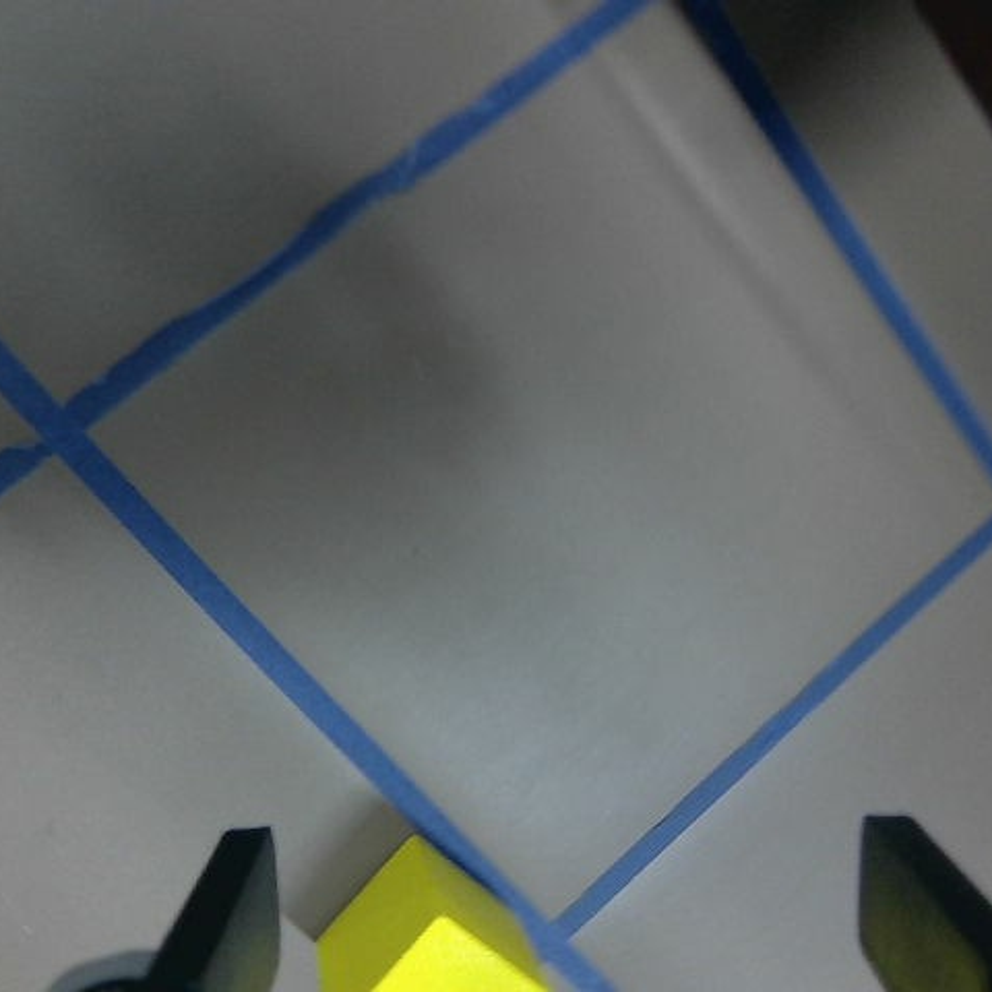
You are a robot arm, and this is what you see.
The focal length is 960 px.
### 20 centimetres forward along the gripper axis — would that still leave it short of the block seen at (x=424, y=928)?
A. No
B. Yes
A.

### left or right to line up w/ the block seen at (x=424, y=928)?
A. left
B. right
A.

